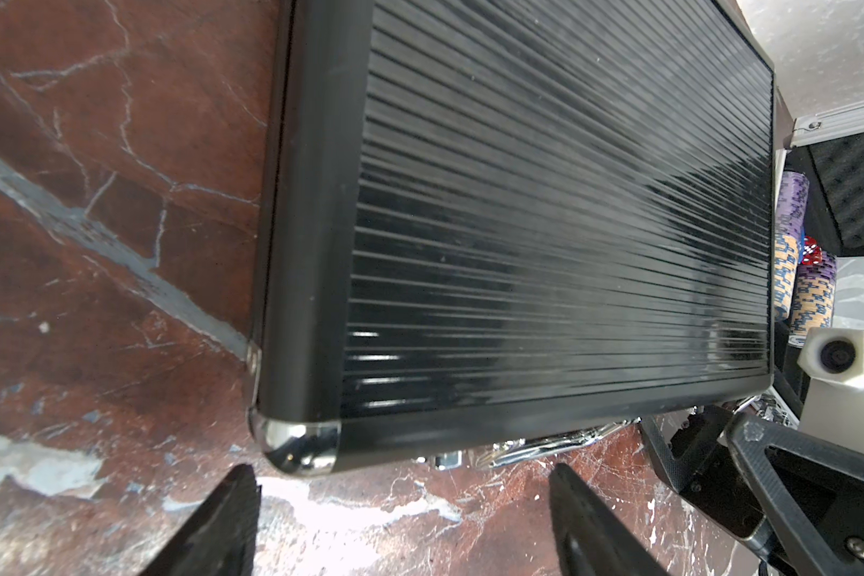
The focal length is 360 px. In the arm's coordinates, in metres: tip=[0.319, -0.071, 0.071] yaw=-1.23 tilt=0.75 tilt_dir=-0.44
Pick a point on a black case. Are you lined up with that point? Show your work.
Black case: pixel (516, 243)
Where the gripper would land if lowered straight down: (341, 420)
Offset right in the picture ≈ 0.031 m
Offset up in the picture ≈ 0.061 m
Picture right, in the arm's axes = (cos(yaw), sin(yaw)) = (cos(-1.23), sin(-1.23)) = (0.334, -0.942)
Picture up, in the arm's axes = (-sin(yaw), cos(yaw)) = (0.942, 0.334)
Move = offset right * picture right + offset up * picture up = 0.031 * (0.334, -0.942) + 0.061 * (0.942, 0.334) = (0.068, -0.009) m
Goal = tip + move = (0.319, -0.071) + (0.068, -0.009) = (0.387, -0.080) m
Distance to move = sqrt(0.068^2 + (-0.009)^2) = 0.069 m
Lined up (within 0.02 m)? 0.069 >= 0.02, so no
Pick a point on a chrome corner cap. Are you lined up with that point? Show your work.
Chrome corner cap: pixel (298, 446)
Where the gripper would land if lowered straight down: (341, 420)
Offset right in the picture ≈ -0.034 m
Offset up in the picture ≈ 0.018 m (measured parallel to the ground, though from here the point appears below the landing spot)
Picture right, in the arm's axes = (cos(yaw), sin(yaw)) = (cos(-1.23), sin(-1.23)) = (0.334, -0.942)
Picture up, in the arm's axes = (-sin(yaw), cos(yaw)) = (0.942, 0.334)
Move = offset right * picture right + offset up * picture up = -0.034 * (0.334, -0.942) + 0.018 * (0.942, 0.334) = (0.006, 0.038) m
Goal = tip + move = (0.319, -0.071) + (0.006, 0.038) = (0.325, -0.033) m
Distance to move = sqrt(0.006^2 + 0.038^2) = 0.038 m
Lined up (within 0.02 m)? 0.038 >= 0.02, so no
